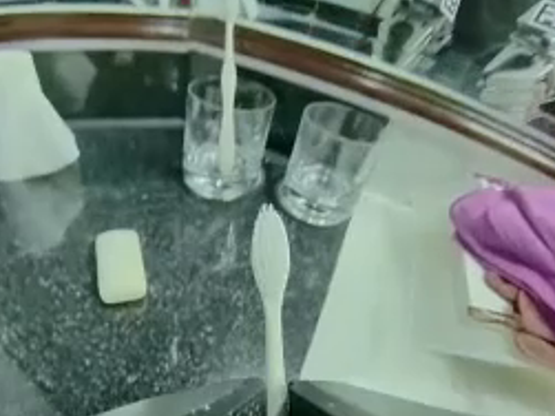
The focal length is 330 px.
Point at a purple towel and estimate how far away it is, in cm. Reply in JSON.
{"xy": [551, 242], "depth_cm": 20.5}
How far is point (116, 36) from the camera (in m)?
0.310
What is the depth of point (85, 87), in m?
0.334
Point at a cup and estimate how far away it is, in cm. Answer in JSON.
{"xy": [334, 147], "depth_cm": 26.6}
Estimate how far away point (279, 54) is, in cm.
31.8
